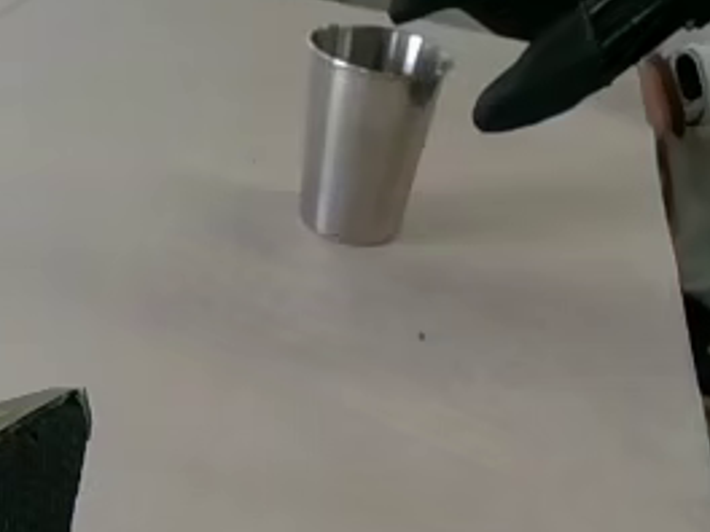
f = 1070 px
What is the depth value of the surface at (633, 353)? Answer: Its depth is about 38.5 cm.
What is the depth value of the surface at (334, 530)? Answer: Its depth is about 27.9 cm.
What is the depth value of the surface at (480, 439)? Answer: Its depth is about 32.4 cm.
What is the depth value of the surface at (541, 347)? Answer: Its depth is about 37.8 cm.
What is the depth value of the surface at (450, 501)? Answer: Its depth is about 29.6 cm.
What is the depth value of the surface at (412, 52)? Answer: Its depth is about 42.4 cm.
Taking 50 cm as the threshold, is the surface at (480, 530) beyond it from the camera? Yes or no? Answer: No.
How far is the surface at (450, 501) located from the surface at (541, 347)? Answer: I get 9.8 cm.
